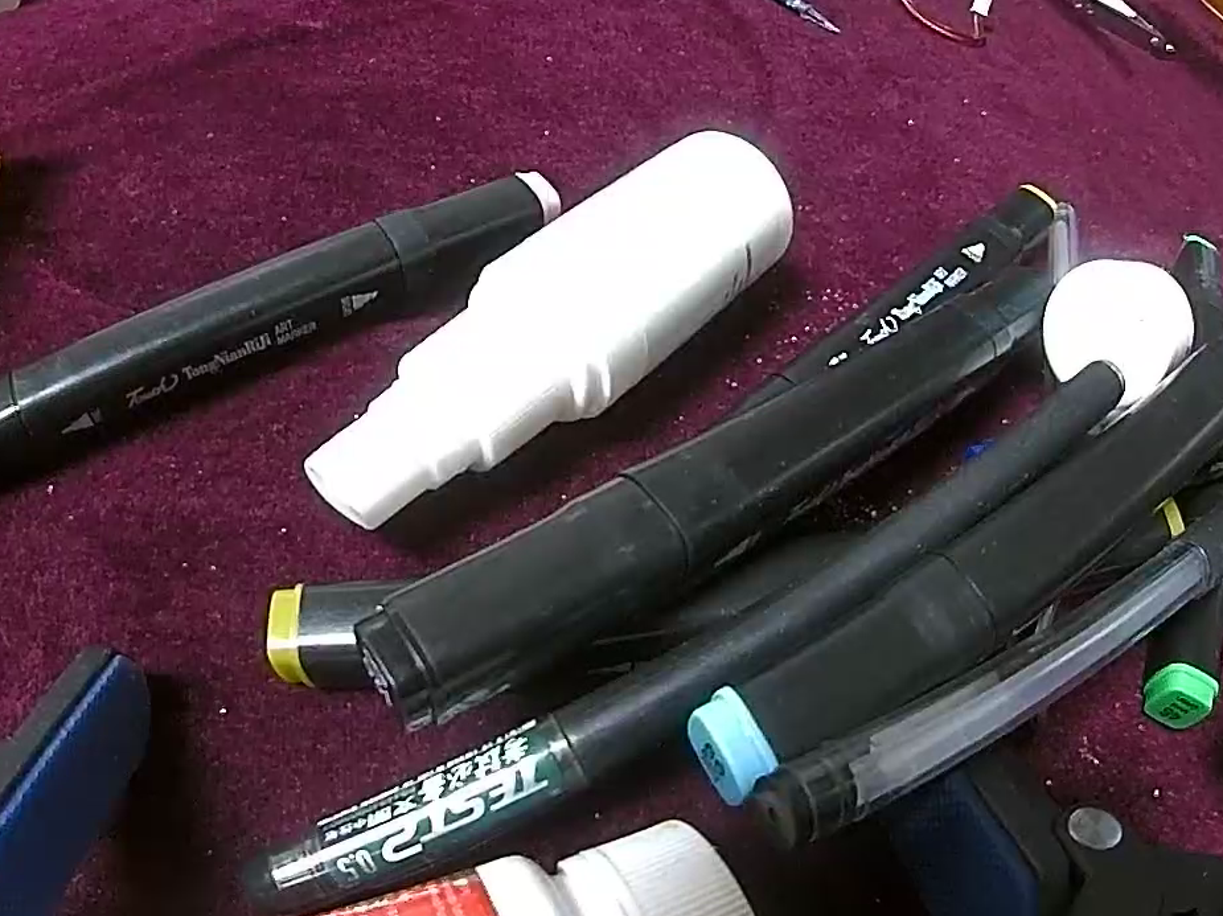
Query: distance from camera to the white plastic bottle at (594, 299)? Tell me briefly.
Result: The white plastic bottle at (594, 299) appears at a camera distance of 12.1 cm.
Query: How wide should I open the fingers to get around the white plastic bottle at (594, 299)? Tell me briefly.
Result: The width across the white plastic bottle at (594, 299) works out to 2.8 cm.
